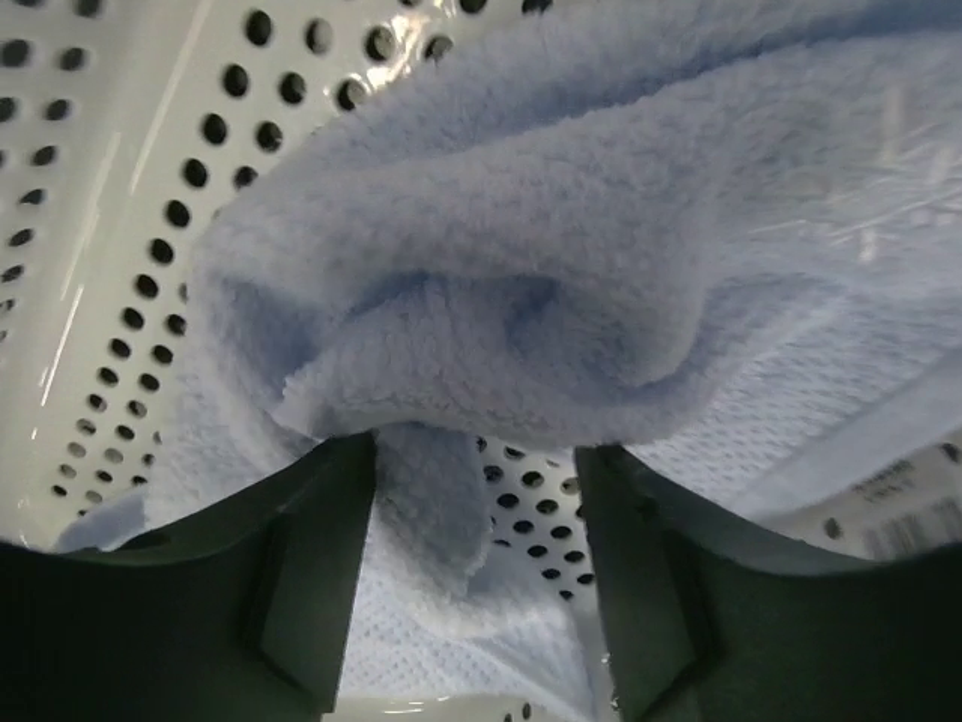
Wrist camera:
* **required lateral move for the crumpled light blue towel @ 525,269:** Right
* **side shift to align with the white perforated basket @ 105,226:** Left 0.091 meters
* **fingertip plane to the crumpled light blue towel @ 525,269:** 0.012 meters
